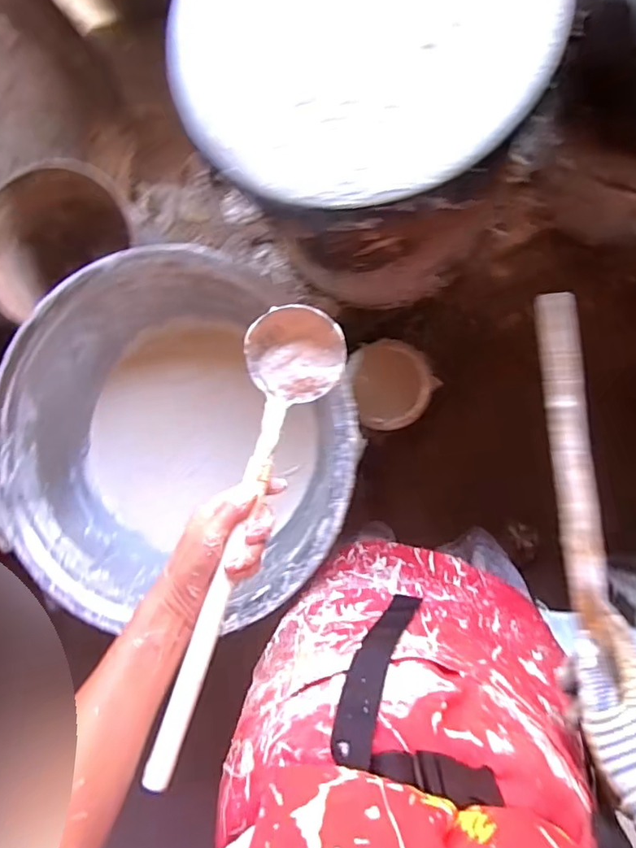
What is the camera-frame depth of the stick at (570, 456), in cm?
46.8
